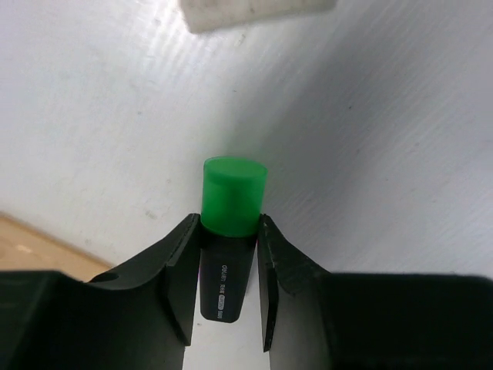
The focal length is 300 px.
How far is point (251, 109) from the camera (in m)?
0.135
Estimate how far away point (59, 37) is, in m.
0.124
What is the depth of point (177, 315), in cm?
9.9
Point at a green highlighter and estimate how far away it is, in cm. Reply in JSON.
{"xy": [233, 180], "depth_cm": 12.4}
